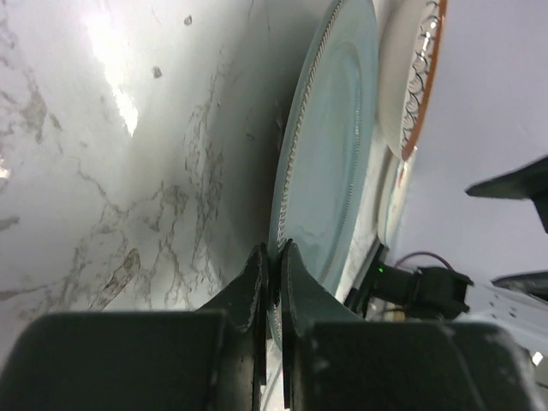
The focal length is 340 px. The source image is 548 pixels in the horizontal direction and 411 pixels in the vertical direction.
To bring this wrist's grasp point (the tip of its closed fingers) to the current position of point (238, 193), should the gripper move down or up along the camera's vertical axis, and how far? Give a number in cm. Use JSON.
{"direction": "up", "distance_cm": 2.5}

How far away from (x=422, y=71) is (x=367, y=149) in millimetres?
216

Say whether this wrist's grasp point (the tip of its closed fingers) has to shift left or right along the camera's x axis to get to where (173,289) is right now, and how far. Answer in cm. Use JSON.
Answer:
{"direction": "left", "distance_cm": 4.3}

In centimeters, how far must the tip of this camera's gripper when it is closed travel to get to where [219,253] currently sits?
3.2

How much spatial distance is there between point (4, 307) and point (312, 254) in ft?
0.608

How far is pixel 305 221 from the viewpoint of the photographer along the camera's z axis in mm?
217

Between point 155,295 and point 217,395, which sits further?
point 155,295

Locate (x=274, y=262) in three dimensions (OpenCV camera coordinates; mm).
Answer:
(-2, 19, 113)

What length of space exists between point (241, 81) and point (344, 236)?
18.5 cm

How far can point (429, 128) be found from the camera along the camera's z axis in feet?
2.358

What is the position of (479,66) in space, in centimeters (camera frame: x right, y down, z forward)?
(37.0, -26.0, 61.4)

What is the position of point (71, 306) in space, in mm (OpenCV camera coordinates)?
(-63, 30, 100)

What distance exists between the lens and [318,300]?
82 mm

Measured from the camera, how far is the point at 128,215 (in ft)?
0.364

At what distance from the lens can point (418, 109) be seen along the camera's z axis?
45.0cm

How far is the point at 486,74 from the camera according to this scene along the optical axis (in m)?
0.616

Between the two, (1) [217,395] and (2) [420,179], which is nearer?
(1) [217,395]

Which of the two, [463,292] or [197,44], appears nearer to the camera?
[197,44]

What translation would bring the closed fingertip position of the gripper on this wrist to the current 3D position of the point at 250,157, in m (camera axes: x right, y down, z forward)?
(-0.013, -0.043, 0.019)

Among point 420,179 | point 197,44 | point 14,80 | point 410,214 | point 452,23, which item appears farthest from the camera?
point 410,214

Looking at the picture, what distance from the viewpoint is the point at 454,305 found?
1.648 ft

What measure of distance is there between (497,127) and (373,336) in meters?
0.770

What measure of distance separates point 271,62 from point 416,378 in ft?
0.526

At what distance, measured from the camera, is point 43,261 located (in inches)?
3.53

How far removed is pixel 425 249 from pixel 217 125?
2.824 feet

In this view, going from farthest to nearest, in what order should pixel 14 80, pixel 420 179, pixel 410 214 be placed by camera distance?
pixel 410 214 → pixel 420 179 → pixel 14 80

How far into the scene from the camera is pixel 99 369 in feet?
0.100
